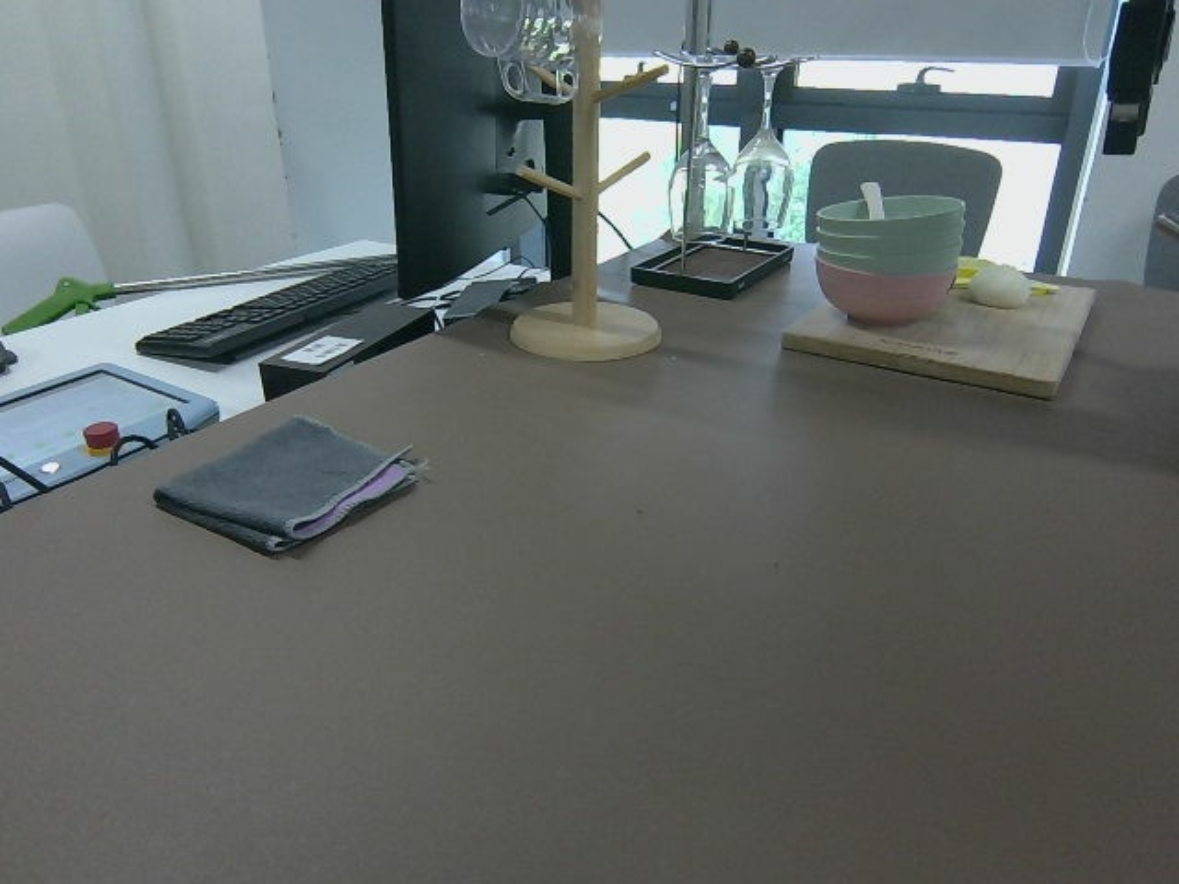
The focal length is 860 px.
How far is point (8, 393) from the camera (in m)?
0.943
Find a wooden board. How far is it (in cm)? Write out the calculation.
Pixel: (1017, 350)
Edge pixels: (783, 342), (1074, 342)
Span in pixels = 1074 - 783 = 291 px
Actual span ≈ 26.1 cm
Distance = focal length · actual span / span in pixels = 860 · 26.1 / 291 = 77.1 cm
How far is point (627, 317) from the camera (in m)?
0.855
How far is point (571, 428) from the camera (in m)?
0.648
